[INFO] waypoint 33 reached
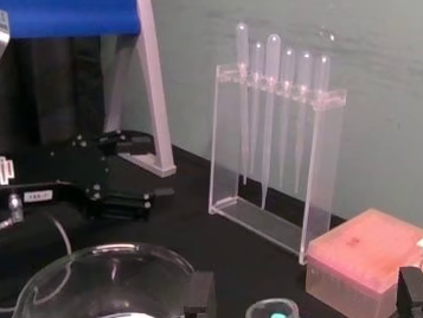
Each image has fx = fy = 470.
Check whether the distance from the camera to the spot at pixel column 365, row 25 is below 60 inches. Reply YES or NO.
YES
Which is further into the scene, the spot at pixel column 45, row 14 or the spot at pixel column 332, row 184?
The spot at pixel column 45, row 14
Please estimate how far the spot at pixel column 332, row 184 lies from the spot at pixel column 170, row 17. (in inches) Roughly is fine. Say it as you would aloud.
Thirty-four inches
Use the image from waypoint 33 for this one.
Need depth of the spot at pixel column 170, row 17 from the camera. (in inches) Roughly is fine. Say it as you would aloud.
Forty-eight inches
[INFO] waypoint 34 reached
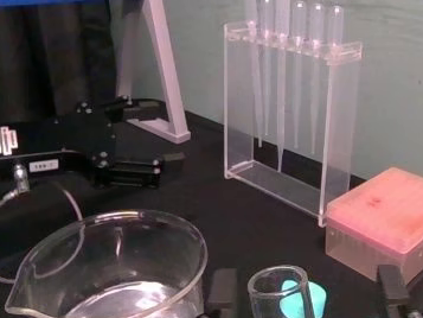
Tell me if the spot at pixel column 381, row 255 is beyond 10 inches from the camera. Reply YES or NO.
YES
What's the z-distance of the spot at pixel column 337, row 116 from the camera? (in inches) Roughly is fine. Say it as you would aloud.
Seventeen inches
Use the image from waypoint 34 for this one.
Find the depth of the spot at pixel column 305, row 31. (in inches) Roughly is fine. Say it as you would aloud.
Eighteen inches
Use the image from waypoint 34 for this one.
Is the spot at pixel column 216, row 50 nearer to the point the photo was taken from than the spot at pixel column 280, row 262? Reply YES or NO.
NO
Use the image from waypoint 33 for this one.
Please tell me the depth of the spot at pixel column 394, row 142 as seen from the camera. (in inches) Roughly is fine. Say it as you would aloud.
Thirty-two inches
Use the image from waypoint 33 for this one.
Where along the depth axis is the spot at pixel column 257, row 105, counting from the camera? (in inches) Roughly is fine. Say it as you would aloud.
Twenty-one inches
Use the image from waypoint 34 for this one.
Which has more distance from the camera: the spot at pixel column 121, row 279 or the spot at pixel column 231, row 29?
The spot at pixel column 231, row 29
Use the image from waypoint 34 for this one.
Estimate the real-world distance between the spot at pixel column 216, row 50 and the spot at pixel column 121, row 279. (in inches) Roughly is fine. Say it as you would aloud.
Thirty-six inches
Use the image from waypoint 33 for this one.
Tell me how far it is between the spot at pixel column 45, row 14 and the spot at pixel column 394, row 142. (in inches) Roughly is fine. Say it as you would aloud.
Twenty-three inches
